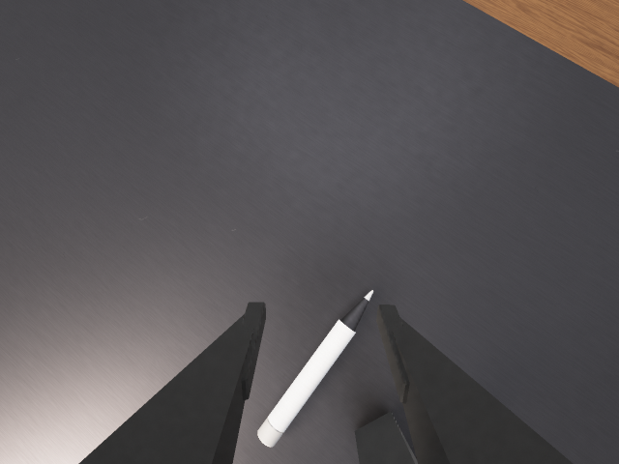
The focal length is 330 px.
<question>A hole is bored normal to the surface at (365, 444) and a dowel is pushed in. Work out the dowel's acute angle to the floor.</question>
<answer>about 0 degrees</answer>
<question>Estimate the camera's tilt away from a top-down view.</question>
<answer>about 10 degrees</answer>
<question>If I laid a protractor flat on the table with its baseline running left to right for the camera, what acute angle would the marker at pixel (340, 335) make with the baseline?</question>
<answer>about 53 degrees</answer>
